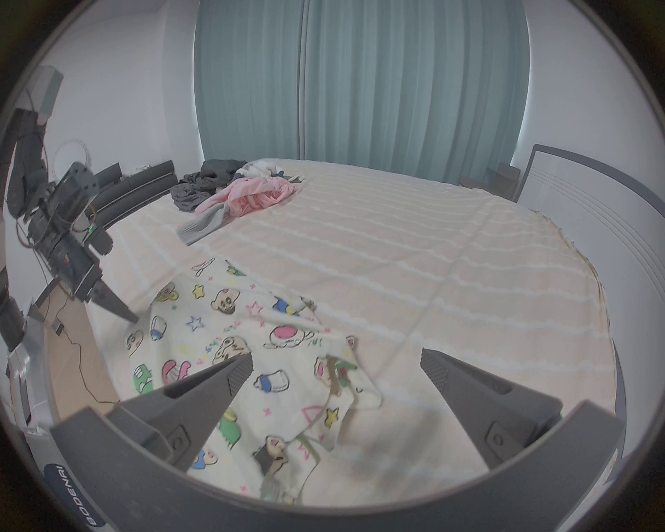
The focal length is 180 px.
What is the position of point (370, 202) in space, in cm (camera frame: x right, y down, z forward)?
(13.5, -22.3, 60.5)

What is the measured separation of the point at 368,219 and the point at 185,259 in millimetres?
479

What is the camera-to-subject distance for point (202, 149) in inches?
71.75

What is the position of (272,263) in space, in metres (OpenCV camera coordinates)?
(-0.116, -0.005, 0.340)

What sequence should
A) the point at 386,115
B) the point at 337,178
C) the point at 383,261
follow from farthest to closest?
the point at 386,115 → the point at 337,178 → the point at 383,261

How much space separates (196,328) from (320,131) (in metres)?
1.662

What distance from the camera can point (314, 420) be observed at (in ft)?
0.442

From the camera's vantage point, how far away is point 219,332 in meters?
0.211

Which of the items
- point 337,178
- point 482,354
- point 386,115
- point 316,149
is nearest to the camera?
point 482,354

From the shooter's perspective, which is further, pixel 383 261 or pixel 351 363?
pixel 383 261

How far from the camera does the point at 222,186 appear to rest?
0.556 metres

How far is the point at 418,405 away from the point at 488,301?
23.2 centimetres

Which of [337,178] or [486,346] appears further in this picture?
[337,178]

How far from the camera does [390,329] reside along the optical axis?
241mm

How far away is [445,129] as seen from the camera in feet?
3.194

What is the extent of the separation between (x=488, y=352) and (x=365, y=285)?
0.225 m

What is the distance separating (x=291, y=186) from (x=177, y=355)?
0.614 m

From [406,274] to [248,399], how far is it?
31.4 cm

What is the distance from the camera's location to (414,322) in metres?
0.249

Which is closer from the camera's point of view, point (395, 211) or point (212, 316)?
point (212, 316)

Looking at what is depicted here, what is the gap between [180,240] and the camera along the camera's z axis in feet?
1.309

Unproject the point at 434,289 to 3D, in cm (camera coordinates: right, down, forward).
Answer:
(18.6, 4.3, 29.7)

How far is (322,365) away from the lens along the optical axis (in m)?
0.170
